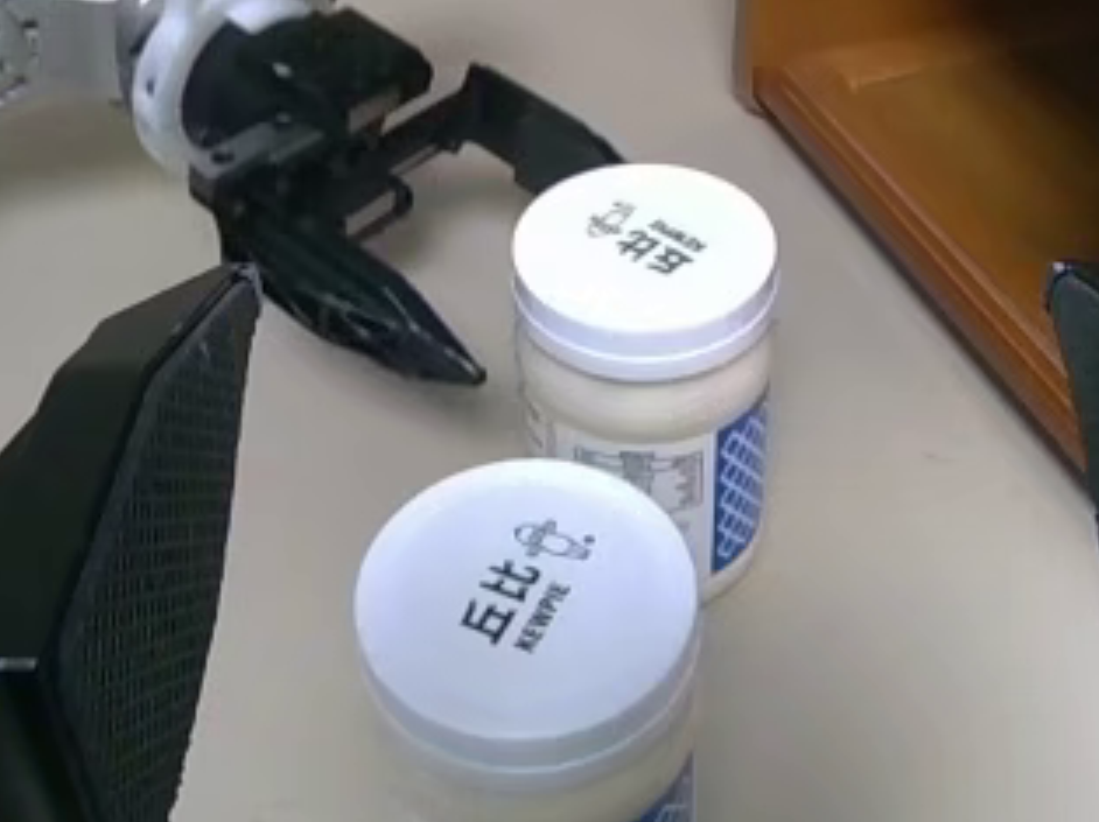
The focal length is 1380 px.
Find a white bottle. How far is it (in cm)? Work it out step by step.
Pixel: (645, 271)
Endpoints: (523, 381), (768, 381)
Size in pixels = 768 - 523 = 245 px
True size ~ 4.6 cm
Depth = focal length * true size / size in pixels = 1380 * 4.6 / 245 = 25.9 cm
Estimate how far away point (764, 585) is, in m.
0.303
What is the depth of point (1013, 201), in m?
0.388
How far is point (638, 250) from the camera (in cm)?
25.9
